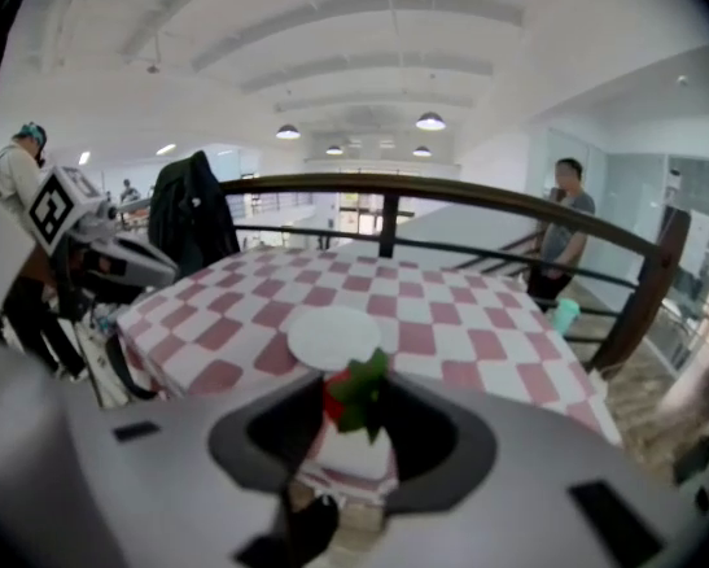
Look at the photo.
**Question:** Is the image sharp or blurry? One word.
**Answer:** Blurry

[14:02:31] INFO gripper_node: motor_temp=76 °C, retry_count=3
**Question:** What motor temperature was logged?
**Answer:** The logged motor temperature was 76 °C.

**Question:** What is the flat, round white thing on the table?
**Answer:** It looks like a white plate.

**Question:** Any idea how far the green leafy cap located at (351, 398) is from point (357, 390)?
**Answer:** Roughly 0.006m.

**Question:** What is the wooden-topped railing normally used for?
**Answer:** Keeping people from falling

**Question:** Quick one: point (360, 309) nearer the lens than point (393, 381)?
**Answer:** No.

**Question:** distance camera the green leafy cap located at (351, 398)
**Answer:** Roughly 0.102m.

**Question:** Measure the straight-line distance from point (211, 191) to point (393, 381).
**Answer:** Roughly 0.811m.

